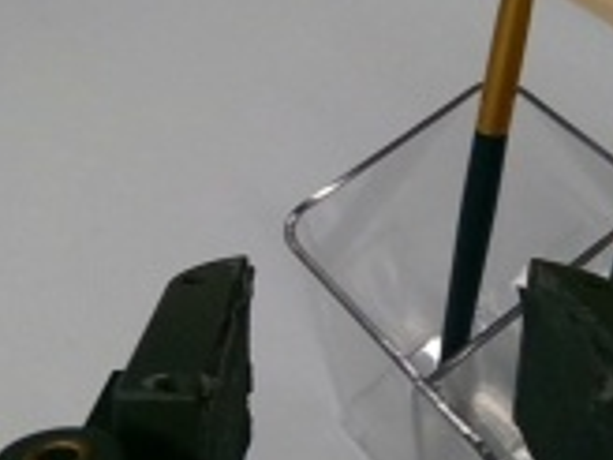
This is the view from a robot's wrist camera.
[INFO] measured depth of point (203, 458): 2.9 inches
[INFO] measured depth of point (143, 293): 10.8 inches
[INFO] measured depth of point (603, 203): 6.8 inches
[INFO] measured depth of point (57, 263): 11.3 inches
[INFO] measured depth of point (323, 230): 6.6 inches
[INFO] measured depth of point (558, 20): 12.8 inches
